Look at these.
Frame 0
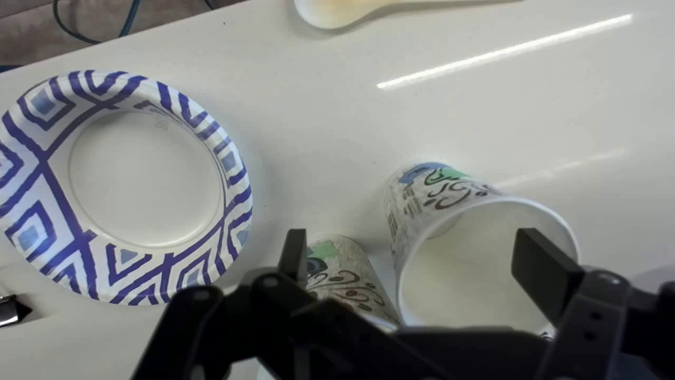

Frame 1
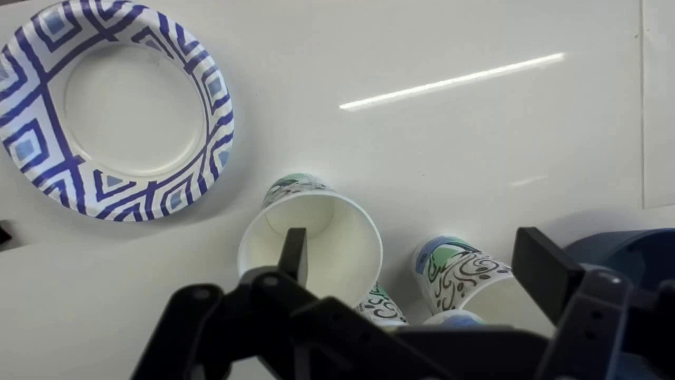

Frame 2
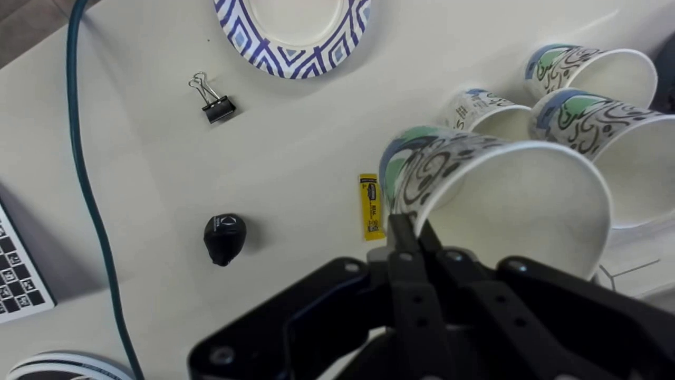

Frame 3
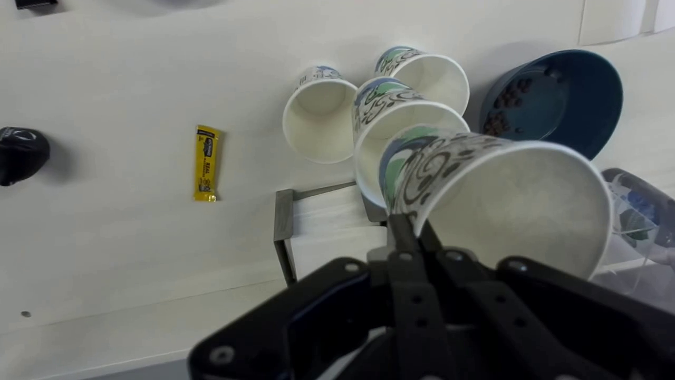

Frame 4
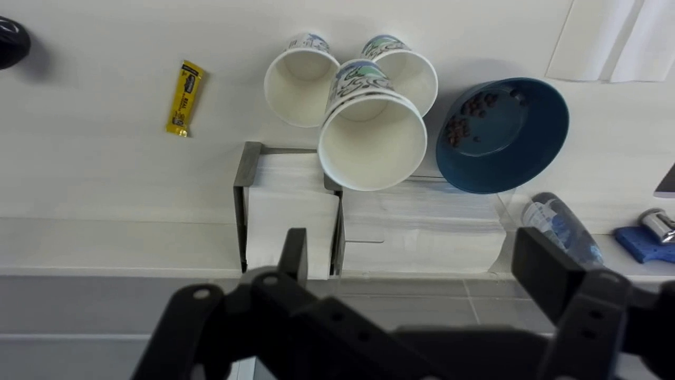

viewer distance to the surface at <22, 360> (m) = 0.512
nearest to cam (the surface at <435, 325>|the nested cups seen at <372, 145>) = nested cups seen at <372, 145>
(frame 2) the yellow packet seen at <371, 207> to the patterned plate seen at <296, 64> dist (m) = 0.221
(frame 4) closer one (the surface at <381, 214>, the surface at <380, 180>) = surface at <380, 180>
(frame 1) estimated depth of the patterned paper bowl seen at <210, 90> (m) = 0.274
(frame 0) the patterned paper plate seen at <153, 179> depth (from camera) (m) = 0.266
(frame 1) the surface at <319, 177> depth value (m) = 0.337
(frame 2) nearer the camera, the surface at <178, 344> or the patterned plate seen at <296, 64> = patterned plate seen at <296, 64>
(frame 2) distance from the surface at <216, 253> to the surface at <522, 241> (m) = 0.403
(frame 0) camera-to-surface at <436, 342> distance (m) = 0.091
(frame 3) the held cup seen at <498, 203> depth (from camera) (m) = 0.204
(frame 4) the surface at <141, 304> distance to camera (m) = 0.581
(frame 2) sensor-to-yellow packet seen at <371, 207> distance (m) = 0.538
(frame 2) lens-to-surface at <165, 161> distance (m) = 0.496
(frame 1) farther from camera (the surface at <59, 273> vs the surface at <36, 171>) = surface at <59, 273>
